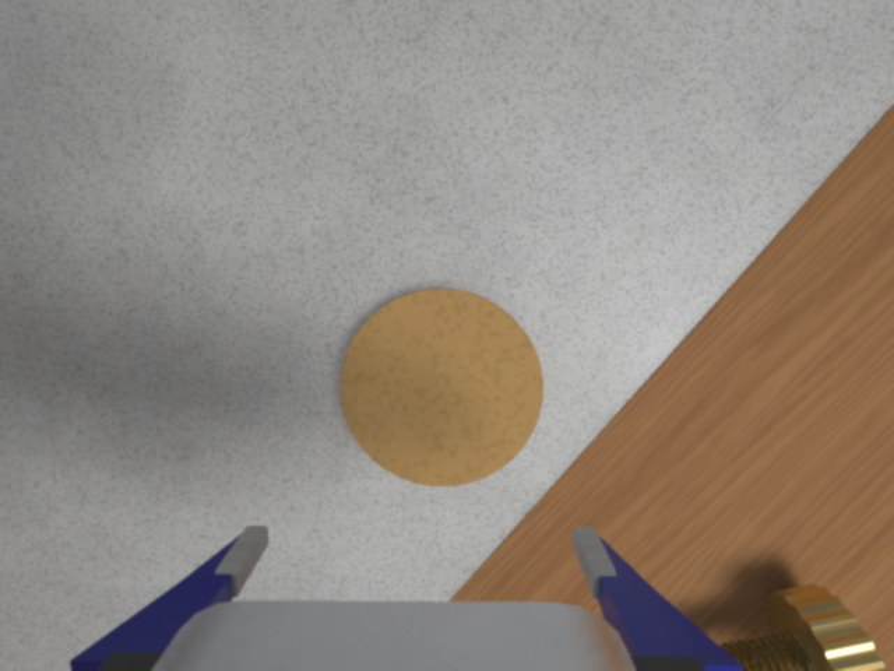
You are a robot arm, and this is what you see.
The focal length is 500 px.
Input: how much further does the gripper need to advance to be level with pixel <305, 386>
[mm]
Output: 64
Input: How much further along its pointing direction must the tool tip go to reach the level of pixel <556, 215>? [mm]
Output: 66
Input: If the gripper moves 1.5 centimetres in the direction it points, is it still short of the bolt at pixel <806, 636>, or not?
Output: yes
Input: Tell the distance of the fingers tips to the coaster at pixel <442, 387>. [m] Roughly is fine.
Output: 0.07
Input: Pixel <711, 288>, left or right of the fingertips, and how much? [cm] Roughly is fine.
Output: 12 to the right
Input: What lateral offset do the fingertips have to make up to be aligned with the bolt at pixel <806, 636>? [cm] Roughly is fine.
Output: 15 to the right
